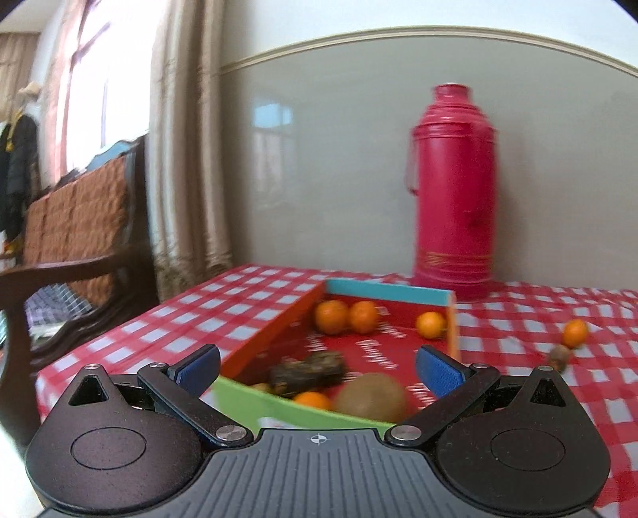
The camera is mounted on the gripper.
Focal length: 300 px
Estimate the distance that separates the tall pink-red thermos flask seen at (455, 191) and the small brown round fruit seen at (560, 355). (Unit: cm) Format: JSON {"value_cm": 27.5}
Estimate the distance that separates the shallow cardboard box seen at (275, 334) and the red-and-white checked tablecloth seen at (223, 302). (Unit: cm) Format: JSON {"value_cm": 22.5}
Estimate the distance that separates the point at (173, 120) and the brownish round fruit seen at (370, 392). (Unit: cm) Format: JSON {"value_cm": 69.0}
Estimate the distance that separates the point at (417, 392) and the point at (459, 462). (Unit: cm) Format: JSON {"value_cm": 22.1}
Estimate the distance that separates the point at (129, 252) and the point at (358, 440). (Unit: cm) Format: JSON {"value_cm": 79.0}
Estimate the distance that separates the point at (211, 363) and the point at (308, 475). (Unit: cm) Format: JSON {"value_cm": 8.5}
